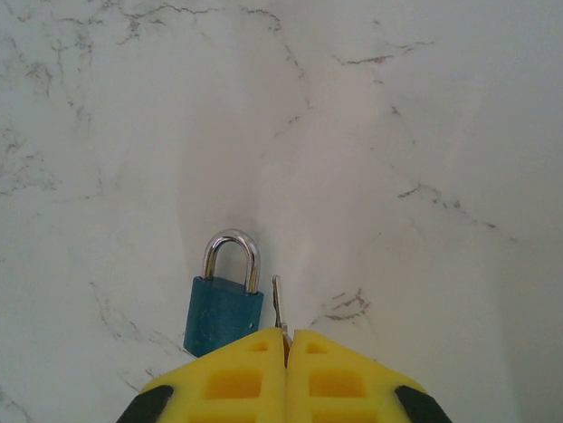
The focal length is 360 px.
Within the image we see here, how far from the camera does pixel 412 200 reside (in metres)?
0.10

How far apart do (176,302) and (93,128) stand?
89 millimetres

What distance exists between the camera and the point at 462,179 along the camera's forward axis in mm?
89

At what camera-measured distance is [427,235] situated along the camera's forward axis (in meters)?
0.09

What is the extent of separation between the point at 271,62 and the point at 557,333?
0.11 meters

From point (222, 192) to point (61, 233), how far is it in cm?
9.6

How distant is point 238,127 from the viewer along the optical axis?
0.12m

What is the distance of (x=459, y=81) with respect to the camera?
90mm

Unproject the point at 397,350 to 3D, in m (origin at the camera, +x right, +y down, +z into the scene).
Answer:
(0.031, 0.037, 0.095)

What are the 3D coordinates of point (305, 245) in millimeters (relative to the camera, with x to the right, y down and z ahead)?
(7, 11, 109)

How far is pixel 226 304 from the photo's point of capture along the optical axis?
0.359ft

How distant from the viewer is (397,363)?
0.10m

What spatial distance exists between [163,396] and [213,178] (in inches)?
3.09

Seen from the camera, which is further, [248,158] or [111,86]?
[111,86]

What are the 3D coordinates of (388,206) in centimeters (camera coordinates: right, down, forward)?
(2.9, -0.1, 9.8)

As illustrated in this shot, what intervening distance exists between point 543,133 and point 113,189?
0.15 m

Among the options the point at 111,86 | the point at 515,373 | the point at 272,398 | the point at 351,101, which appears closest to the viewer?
the point at 272,398

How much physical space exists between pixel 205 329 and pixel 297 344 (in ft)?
0.14

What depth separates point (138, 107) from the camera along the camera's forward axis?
0.478ft

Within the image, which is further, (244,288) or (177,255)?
(177,255)

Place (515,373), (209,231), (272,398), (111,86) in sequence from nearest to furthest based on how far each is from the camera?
(272,398), (515,373), (209,231), (111,86)

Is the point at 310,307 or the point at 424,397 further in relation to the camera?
the point at 310,307

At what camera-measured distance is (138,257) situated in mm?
143
